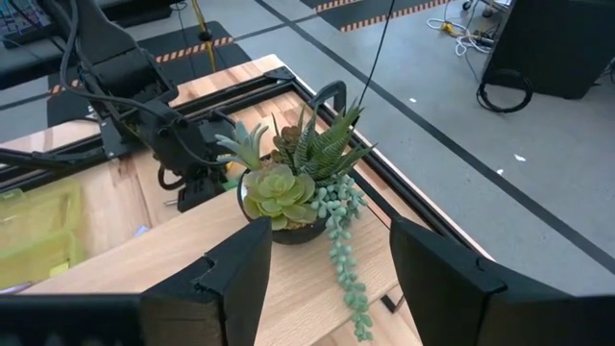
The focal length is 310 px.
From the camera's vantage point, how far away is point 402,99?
2199 mm

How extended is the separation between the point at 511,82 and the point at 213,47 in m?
2.40

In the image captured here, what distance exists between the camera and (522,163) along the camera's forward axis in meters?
1.77

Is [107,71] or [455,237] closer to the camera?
[107,71]

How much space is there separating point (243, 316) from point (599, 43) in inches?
102.80

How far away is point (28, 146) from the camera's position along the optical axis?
2.209 feet

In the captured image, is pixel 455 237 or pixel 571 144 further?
pixel 571 144

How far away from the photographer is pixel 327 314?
0.29 metres

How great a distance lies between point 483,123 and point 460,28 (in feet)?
4.44

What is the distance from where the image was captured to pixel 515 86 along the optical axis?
85.79 inches

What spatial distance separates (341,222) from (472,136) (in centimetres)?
190.1

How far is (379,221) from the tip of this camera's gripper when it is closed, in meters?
0.26

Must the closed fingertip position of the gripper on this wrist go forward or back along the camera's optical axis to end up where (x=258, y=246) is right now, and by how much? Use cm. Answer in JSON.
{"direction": "back", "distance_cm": 2.6}

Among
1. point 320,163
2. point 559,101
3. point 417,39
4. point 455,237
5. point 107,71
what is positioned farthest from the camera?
point 417,39

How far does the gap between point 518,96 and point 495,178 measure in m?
0.86

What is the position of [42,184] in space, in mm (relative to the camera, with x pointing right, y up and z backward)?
(-507, -18, -598)

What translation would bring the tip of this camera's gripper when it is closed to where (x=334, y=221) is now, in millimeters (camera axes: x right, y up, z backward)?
(18, -26, -186)

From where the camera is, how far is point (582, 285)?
4.304 feet

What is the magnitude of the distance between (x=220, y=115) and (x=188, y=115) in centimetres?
26.5

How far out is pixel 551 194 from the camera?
1.62 m

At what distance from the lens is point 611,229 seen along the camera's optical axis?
148.1cm

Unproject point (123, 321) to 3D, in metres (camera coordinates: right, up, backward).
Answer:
(-0.021, -0.017, -0.035)

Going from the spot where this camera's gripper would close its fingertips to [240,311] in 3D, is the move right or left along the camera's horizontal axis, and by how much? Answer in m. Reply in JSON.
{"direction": "left", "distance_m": 0.025}

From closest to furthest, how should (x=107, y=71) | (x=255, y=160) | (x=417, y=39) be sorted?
(x=255, y=160) → (x=107, y=71) → (x=417, y=39)

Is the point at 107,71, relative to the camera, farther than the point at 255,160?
Yes

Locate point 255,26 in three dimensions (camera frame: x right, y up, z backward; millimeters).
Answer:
(-479, 1448, -3029)

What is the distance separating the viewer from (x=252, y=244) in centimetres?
8.1
